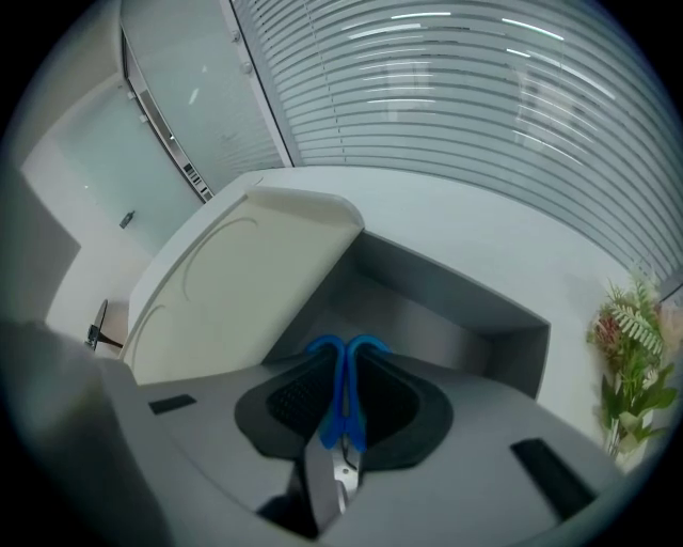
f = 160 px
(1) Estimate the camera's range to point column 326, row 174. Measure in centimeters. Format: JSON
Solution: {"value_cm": 27.8}
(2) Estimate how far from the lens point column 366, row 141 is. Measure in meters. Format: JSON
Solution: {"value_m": 0.262}
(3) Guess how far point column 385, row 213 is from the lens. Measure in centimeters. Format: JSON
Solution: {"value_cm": 18.4}
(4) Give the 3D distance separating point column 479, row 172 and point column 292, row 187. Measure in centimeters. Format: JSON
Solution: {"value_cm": 33.0}
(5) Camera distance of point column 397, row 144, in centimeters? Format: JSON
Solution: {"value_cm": 23.8}
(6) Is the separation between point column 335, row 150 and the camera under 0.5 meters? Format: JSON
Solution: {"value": true}
